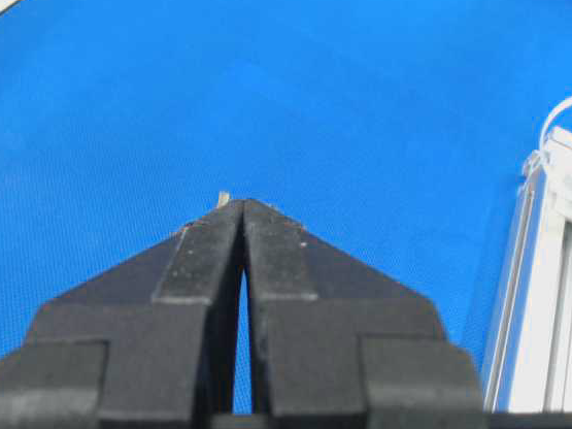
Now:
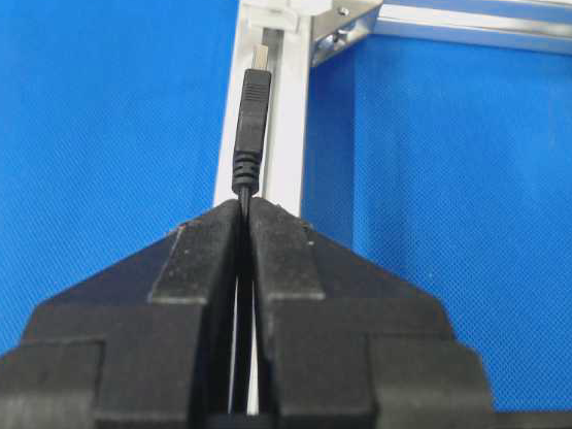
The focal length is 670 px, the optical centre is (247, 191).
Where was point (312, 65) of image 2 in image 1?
out of view
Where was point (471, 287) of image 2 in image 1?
out of view
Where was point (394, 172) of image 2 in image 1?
out of view
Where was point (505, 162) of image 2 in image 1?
out of view
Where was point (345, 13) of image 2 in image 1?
out of view
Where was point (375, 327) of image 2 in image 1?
on the gripper
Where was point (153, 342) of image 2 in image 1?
on the gripper
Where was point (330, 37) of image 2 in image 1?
out of view
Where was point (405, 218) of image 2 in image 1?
out of view
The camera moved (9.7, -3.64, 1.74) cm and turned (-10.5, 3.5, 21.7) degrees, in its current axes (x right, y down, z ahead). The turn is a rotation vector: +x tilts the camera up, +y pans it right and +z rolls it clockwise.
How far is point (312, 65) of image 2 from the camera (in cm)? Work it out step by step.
Same point in image 1: out of view, so can't triangulate
Depth by eye ≈ 26.5 cm
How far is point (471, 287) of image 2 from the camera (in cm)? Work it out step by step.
Same point in image 1: out of view, so can't triangulate
Depth by eye ≈ 22.6 cm
